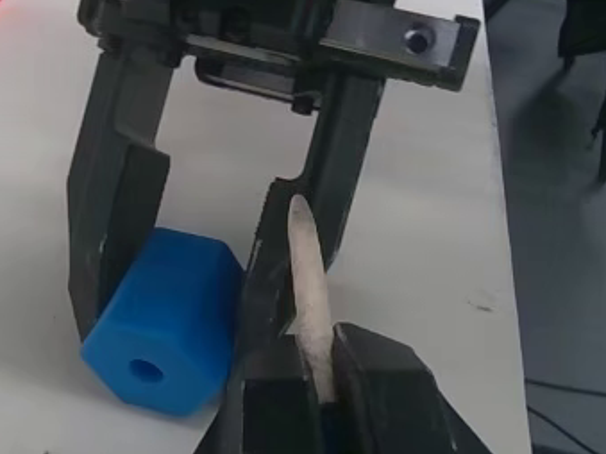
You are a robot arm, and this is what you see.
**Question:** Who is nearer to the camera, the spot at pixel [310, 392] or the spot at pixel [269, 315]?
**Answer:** the spot at pixel [310, 392]

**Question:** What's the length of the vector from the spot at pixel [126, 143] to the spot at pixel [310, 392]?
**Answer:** roughly 9.4 centimetres

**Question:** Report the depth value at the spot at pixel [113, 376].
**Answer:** roughly 15.9 centimetres

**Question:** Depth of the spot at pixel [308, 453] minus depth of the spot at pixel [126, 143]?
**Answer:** roughly -8.6 centimetres

